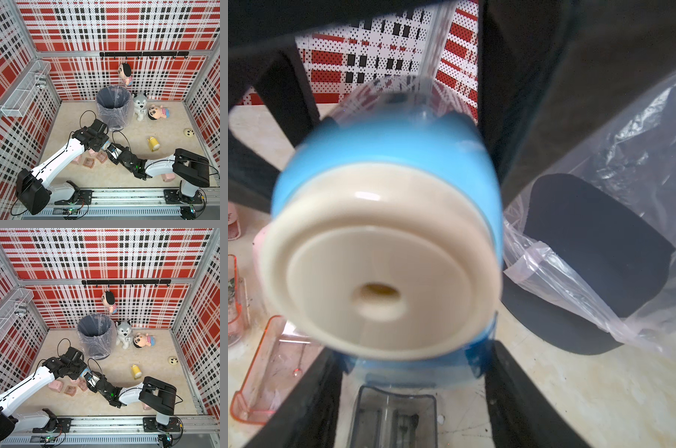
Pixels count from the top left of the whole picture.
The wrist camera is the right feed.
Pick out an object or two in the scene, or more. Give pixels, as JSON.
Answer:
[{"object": "smoky clear tray", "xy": [393, 418]}]

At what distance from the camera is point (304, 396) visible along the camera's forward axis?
63 mm

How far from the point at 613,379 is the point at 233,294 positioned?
384 millimetres

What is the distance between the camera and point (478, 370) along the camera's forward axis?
0.291 feet

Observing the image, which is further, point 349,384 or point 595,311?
point 595,311

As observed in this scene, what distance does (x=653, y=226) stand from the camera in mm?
169

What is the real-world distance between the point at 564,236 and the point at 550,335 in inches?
5.16

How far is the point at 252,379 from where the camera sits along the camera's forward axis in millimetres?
159

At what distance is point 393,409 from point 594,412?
19.4 centimetres

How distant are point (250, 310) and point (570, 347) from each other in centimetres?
31.6

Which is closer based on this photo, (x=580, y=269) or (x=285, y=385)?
(x=285, y=385)

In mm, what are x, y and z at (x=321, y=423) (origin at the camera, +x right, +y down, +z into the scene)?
(-40, 57, 72)

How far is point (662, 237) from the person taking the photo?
17.0 cm

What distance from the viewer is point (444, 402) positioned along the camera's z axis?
0.680 feet

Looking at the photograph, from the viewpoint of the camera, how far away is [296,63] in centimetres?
7.4

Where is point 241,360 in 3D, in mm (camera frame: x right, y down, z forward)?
(-156, 95, 163)

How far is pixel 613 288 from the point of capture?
20.7cm

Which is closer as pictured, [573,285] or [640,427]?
[573,285]
